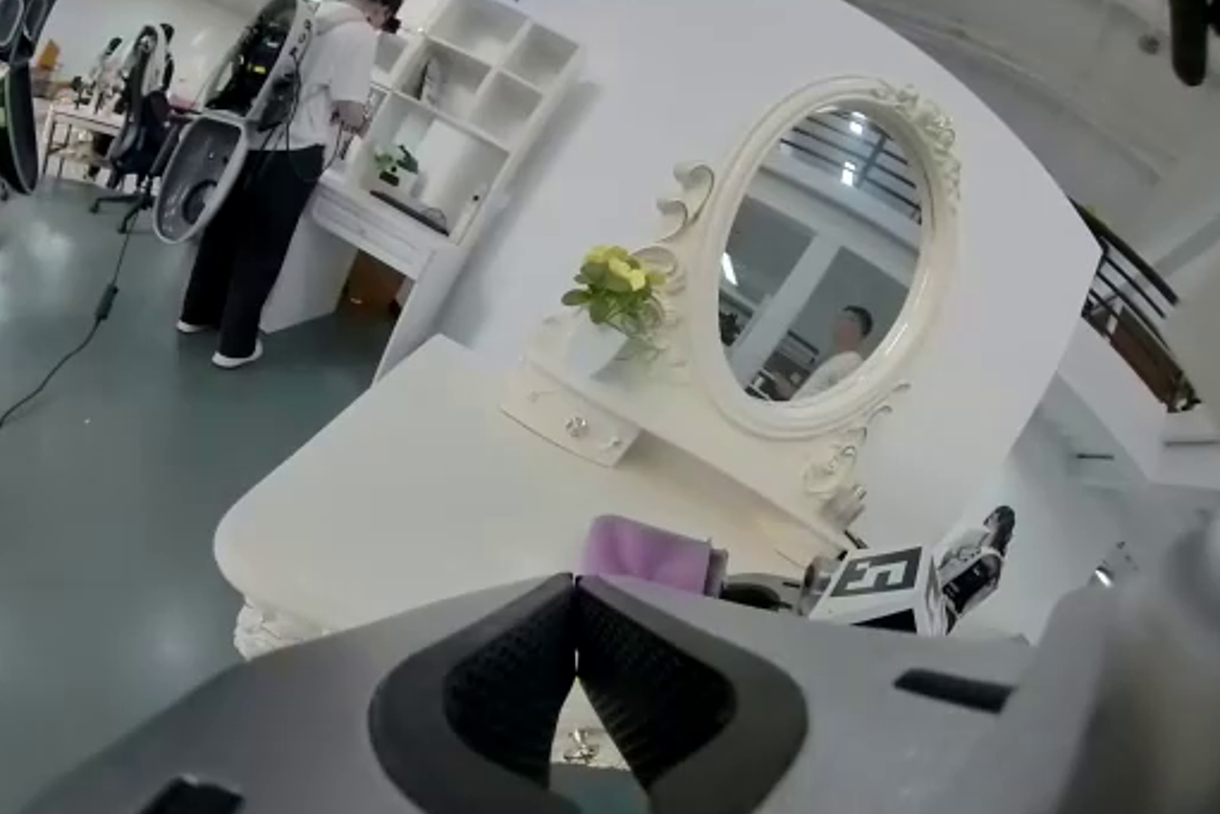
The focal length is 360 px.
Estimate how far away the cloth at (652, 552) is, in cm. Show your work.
Real span ≈ 10.9 cm
Edge pixels: (582, 541), (714, 563)
Apparent span = sqrt((714 - 582)^2 + (563 - 541)^2) = 134 px
Distance from the camera = focal length * real span / apparent span = 360 * 10.9 / 134 = 29.3 cm
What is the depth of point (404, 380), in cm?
37.7
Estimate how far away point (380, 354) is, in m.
1.909
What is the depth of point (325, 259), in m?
1.558
